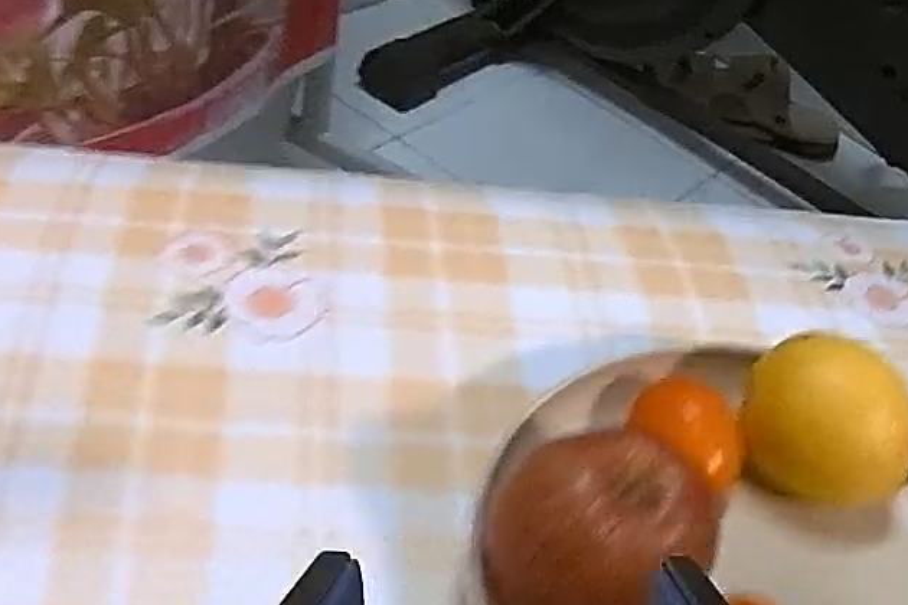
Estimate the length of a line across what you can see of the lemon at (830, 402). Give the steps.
Real size ≈ 5.6 cm
Edges: (830, 334), (830, 503)
Size in pixels = 503 - 334 = 169 px
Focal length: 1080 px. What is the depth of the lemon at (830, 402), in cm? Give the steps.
Depth = focal length * real size / size in pixels = 1080 * 5.6 / 169 = 35.8 cm
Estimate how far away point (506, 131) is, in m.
1.412
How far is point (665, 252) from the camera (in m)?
0.465
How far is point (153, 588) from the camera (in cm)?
29.9
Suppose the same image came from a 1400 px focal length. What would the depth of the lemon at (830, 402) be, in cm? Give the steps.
Depth = focal length * real size / size in pixels = 1400 * 5.6 / 169 = 46.4 cm
